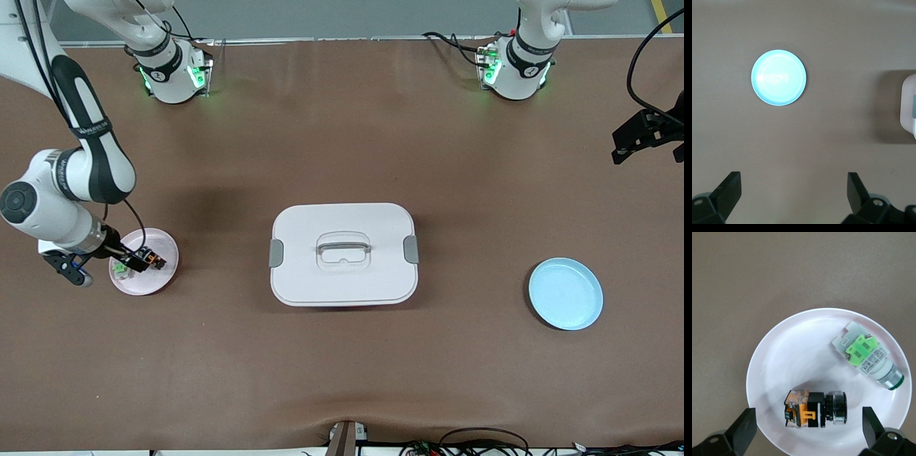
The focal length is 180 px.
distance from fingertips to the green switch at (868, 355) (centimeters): 7.9
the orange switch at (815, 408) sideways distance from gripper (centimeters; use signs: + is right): +0.6
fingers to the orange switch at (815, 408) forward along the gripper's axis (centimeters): 2.3
